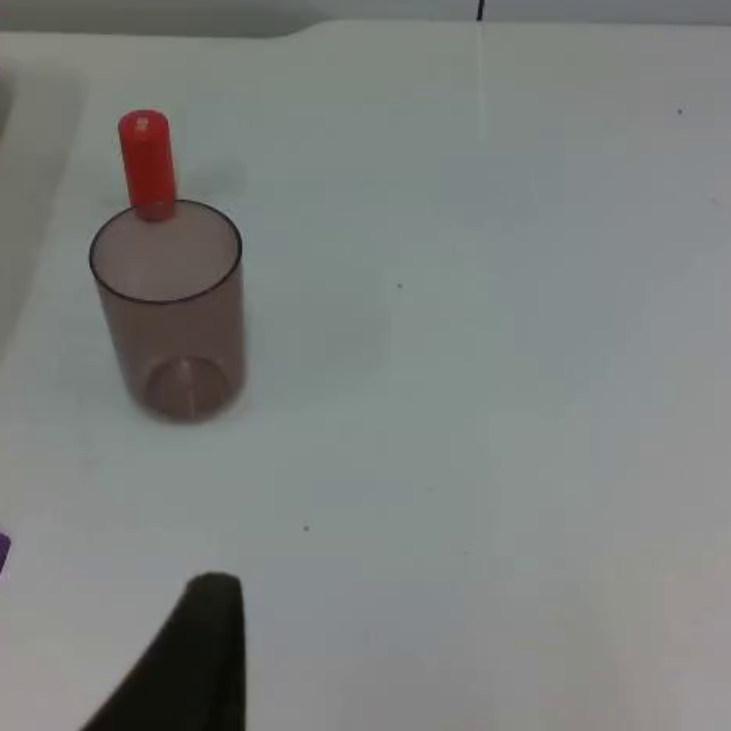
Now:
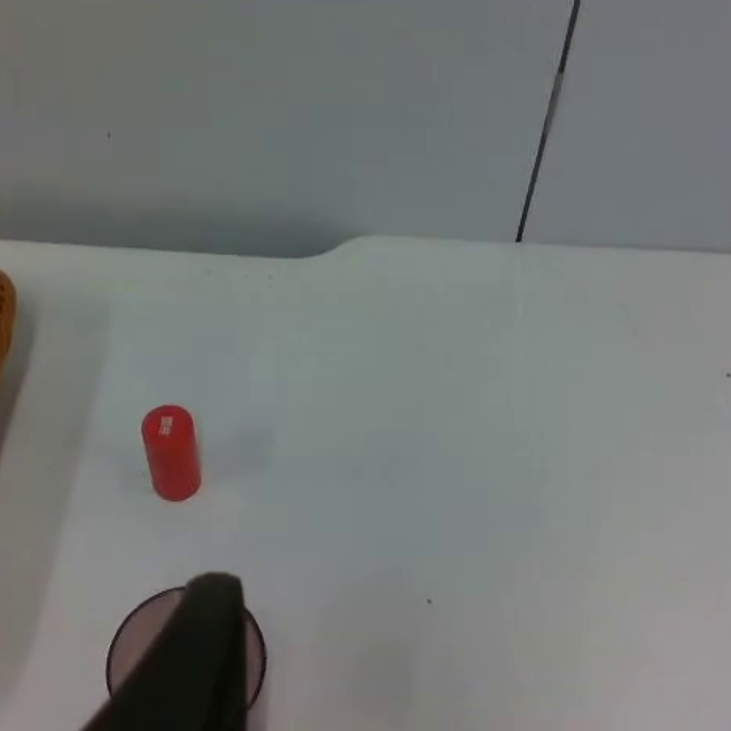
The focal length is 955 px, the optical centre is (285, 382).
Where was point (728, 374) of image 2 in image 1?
[680, 114]
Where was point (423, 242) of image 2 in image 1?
[388, 26]
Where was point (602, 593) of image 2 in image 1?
[563, 275]
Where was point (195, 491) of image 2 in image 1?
[171, 210]
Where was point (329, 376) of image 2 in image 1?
[299, 126]
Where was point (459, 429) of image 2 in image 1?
[425, 162]
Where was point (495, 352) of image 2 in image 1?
[459, 104]
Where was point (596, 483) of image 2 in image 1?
[556, 196]
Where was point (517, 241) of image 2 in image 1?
[478, 20]
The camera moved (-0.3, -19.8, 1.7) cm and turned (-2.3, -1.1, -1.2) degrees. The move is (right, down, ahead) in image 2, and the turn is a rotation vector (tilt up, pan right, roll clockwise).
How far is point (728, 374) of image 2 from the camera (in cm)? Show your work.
Match in image 1: (680, 114)
Lens distortion: small
Corrected for the turn = (680, 114) rotated by (2.3, 1.1, 1.2) degrees = (713, 78)
Shift in y = 78 − 374 = -296 px
Pixels from centre = 78 − 382 = -304 px
Depth = (focal length × move down − pixels from centre × move ahead) / shift = (955 × (-19.8) − (-304) × 1.7) / (-296) = (-18909 − (-516.8)) / (-296) = -18392.2 / (-296) = 62.1 cm
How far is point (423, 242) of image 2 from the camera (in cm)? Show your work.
Match in image 1: (388, 26)
Lens distortion: small
Corrected for the turn = (388, 26) rotated by (2.3, 1.1, 1.2) degrees = (416, -17)
Shift in y = -17 − 242 = -259 px
Pixels from centre = -17 − 382 = -399 px
Depth = (focal length × move down − pixels from centre × move ahead) / shift = (955 × (-19.8) − (-399) × 1.7) / (-259) = (-18909 − (-678.3)) / (-259) = -18230.7 / (-259) = 70.4 cm
